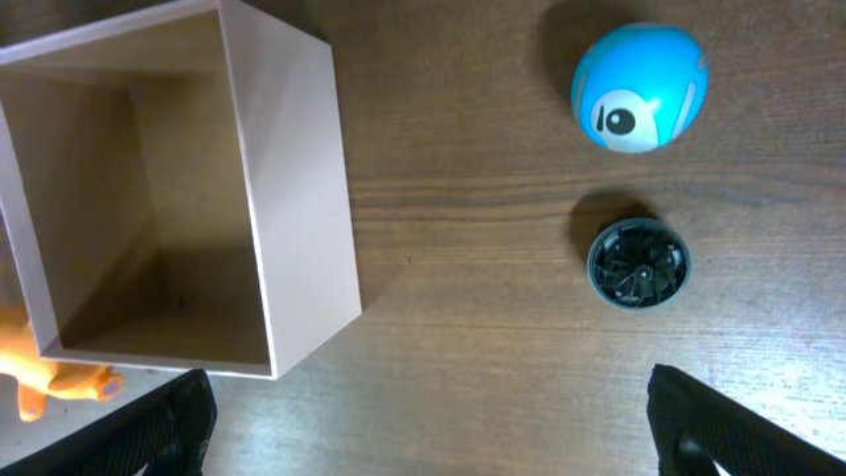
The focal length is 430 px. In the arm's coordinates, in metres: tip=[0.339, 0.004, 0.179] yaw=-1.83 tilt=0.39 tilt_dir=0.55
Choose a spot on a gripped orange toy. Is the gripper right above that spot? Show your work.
Gripped orange toy: at (66, 381)
Going straight down, the gripper lands at: (506, 244)
Offset right in the image ≈ -0.342 m
Offset up in the image ≈ -0.122 m
Image right, in the arm's axes = (cos(yaw), sin(yaw)) = (cos(-1.83), sin(-1.83)) = (-0.256, -0.967)
Image up, in the arm's axes = (-sin(yaw), cos(yaw)) = (0.967, -0.256)
Move = offset right × image right + offset up × image up = -0.342 × (-0.256, -0.967) + (-0.122) × (0.967, -0.256) = (-0.030, 0.362) m
Goal = tip + move = (0.339, 0.004) + (-0.030, 0.362) = (0.309, 0.366) m
Distance to move = √((-0.030)² + 0.362²) = 0.363 m
Lined up (within 0.02 m)? 0.363 ≥ 0.02, so no
